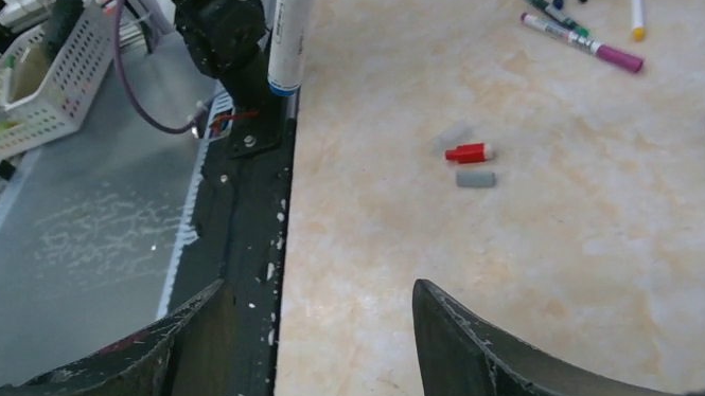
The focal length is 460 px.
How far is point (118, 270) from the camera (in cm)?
49.7
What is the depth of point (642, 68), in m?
0.387
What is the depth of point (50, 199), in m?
0.646
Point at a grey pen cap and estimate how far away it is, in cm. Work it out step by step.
Location: (475, 179)
Edge pixels: (456, 178), (496, 178)
Span in pixels = 496 − 456 = 40 px
True span ≈ 3.2 cm
Distance = focal length × true span / span in pixels = 460 × 3.2 / 40 = 36.8 cm
